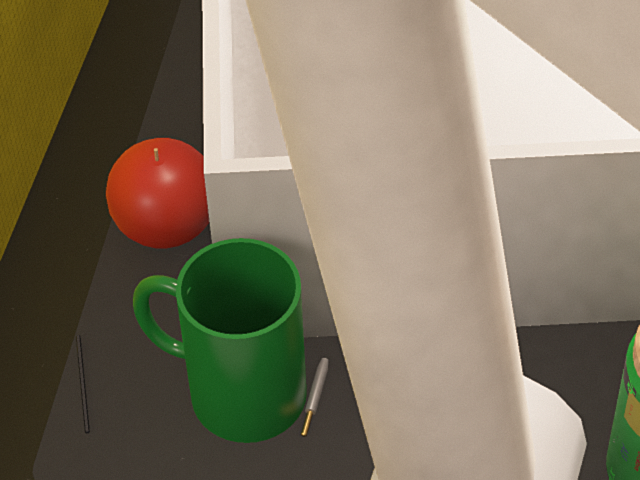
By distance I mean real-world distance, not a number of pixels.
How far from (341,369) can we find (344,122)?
1.550 ft

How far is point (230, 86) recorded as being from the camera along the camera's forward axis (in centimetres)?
125.2

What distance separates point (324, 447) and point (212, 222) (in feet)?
0.532

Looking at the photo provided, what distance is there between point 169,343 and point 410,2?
1.669ft

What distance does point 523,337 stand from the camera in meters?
1.163

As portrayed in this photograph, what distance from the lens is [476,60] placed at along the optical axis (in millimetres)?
1313

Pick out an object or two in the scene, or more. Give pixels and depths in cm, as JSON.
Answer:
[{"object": "mug", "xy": [242, 367], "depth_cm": 105.3}]

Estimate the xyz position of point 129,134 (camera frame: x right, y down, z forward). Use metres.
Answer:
(-0.224, -0.124, 2.105)

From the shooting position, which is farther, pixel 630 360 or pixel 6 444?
pixel 6 444

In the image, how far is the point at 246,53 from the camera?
132.3cm

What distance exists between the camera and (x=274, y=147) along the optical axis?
1.266 meters

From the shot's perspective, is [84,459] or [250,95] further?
[250,95]

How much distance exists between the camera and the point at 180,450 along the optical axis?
111.7cm

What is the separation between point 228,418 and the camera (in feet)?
3.607

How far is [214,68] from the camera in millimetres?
1085

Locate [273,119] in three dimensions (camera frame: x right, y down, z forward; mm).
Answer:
(-33, -86, 1282)

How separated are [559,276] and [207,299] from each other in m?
0.222

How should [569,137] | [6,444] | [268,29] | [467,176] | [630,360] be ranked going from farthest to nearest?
[6,444]
[569,137]
[630,360]
[467,176]
[268,29]
